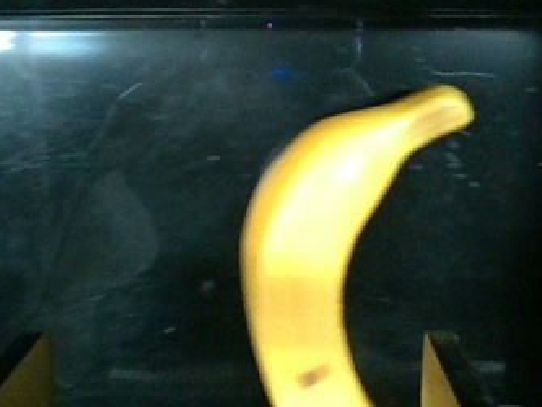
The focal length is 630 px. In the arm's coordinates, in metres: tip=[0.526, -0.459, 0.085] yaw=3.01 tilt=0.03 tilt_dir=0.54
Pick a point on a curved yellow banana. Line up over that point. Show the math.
Curved yellow banana: at (313, 202)
Where the gripper would land: (250, 297)
Offset right in the picture ≈ 0.021 m
Offset up in the picture ≈ 0.032 m
Picture right, in the arm's axes = (cos(yaw), sin(yaw)) = (cos(3.01), sin(3.01)) = (-0.991, 0.131)
Picture up, in the arm's axes = (-sin(yaw), cos(yaw)) = (-0.131, -0.991)
Move = offset right · picture right + offset up · picture up = 0.021 · (-0.991, 0.131) + 0.032 · (-0.131, -0.991) = (-0.025, -0.029) m
New position = tip + move = (0.526, -0.459) + (-0.025, -0.029) = (0.501, -0.488) m
Length of the move = √((-0.025)² + (-0.029)²) = 0.038 m
Lined up before the move (within 0.02 m)? 0.038 ≥ 0.02, so no
